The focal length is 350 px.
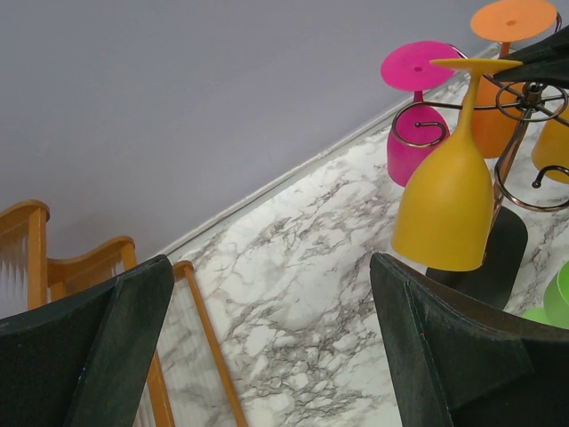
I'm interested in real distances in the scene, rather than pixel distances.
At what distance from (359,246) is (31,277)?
1.600ft

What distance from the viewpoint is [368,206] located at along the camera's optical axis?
26.69 inches

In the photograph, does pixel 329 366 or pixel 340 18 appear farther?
pixel 340 18

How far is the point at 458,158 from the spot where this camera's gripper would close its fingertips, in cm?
21.1

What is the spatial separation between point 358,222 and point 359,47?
33.7 cm

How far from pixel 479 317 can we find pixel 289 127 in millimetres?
664

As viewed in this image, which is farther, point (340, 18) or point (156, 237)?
point (156, 237)

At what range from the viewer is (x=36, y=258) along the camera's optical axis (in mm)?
407

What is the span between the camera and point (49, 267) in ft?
1.745

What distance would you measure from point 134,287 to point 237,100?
555mm

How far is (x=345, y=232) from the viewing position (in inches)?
25.98

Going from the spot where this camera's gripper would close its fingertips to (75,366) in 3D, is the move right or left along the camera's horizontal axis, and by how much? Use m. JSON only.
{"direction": "left", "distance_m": 0.042}

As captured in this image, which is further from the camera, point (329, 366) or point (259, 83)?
point (259, 83)

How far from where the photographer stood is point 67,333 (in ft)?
0.253

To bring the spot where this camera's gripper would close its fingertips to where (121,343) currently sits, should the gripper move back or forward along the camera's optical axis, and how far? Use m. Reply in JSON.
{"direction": "back", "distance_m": 0.047}

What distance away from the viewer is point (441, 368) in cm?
8.4

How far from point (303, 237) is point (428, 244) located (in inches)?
15.19

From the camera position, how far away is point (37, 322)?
0.076 meters

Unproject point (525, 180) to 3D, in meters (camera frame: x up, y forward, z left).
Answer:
(0.069, 0.624, -0.431)

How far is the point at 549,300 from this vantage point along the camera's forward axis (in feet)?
1.266

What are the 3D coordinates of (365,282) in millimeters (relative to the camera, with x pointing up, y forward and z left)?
(-110, 595, -133)

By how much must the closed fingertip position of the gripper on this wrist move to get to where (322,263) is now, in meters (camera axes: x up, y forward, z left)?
(-0.064, 0.487, -0.070)

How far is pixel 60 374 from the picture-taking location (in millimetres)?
75

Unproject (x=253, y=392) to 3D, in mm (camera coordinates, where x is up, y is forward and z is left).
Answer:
(-273, 542, 53)

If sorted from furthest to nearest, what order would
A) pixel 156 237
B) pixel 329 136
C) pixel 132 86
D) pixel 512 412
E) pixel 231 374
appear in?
pixel 329 136
pixel 156 237
pixel 231 374
pixel 132 86
pixel 512 412

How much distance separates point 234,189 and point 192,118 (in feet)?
0.626

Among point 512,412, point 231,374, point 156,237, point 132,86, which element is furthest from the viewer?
point 156,237
